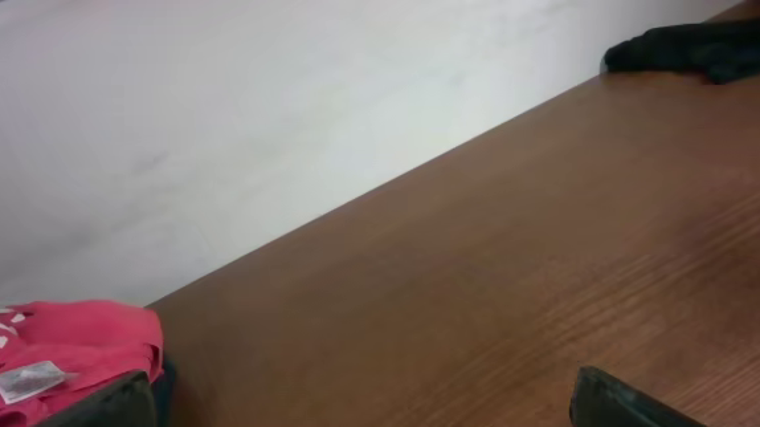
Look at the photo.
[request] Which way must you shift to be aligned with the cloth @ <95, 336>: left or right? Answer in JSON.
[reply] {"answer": "left"}
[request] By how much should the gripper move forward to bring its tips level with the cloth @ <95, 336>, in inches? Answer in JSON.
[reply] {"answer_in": 7.9}
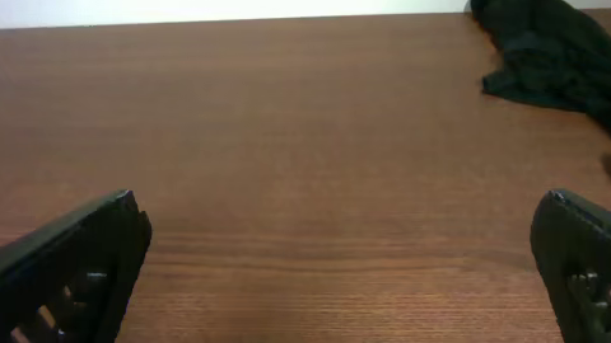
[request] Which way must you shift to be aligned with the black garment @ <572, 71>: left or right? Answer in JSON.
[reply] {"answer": "right"}
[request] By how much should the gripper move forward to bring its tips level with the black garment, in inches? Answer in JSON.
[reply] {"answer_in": 13.6}
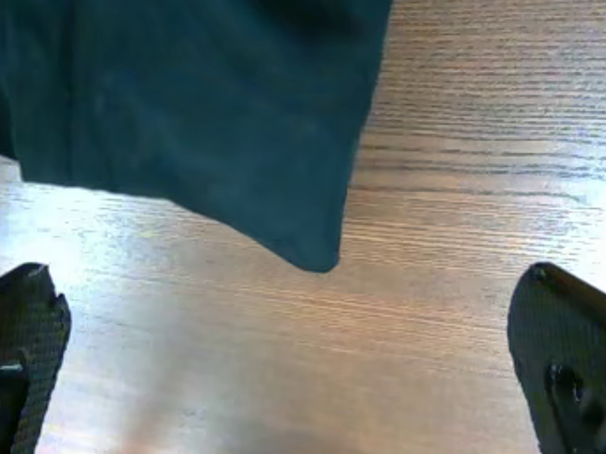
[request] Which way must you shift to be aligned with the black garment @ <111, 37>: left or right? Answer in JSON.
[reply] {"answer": "left"}
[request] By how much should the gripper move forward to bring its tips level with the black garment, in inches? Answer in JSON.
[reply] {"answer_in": 6.7}
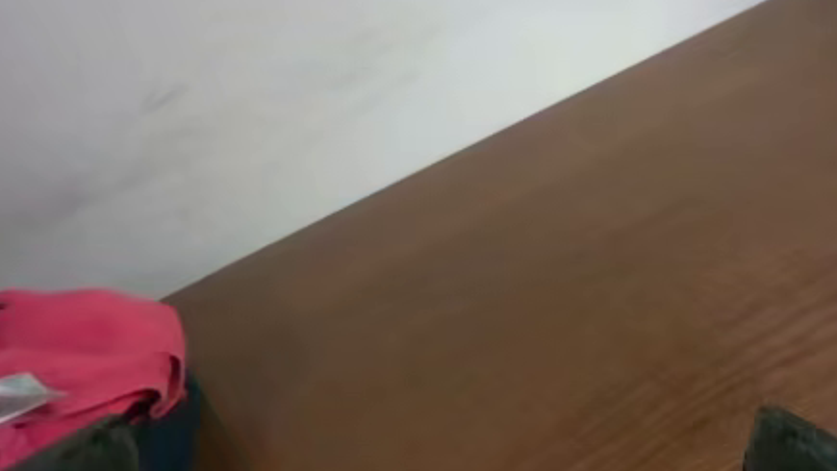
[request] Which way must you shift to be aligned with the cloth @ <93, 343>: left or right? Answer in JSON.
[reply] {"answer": "left"}
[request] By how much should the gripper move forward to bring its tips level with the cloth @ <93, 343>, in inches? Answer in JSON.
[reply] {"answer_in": 8.2}
